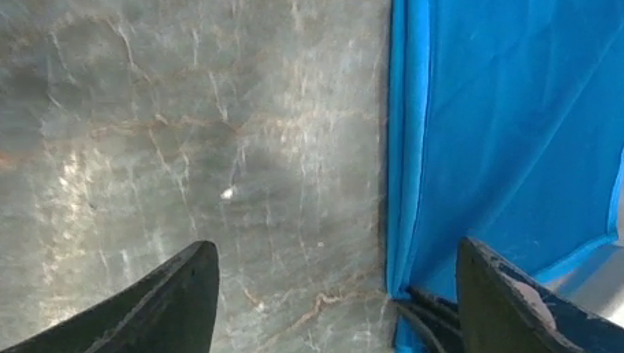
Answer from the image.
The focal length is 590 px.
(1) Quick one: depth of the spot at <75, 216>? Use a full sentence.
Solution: In this image, the depth of the spot at <75, 216> is roughly 8.1 in.
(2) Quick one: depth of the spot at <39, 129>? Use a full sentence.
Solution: In this image, the depth of the spot at <39, 129> is roughly 7.5 in.
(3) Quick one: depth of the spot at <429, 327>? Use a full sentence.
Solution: In this image, the depth of the spot at <429, 327> is roughly 11.2 in.
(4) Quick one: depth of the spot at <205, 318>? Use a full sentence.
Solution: In this image, the depth of the spot at <205, 318> is roughly 5.3 in.
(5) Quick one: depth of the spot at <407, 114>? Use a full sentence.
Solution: In this image, the depth of the spot at <407, 114> is roughly 10.9 in.
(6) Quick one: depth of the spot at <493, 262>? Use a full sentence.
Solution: In this image, the depth of the spot at <493, 262> is roughly 4.8 in.
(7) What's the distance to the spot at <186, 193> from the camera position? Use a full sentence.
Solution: From the lens, the spot at <186, 193> is about 8.9 in away.
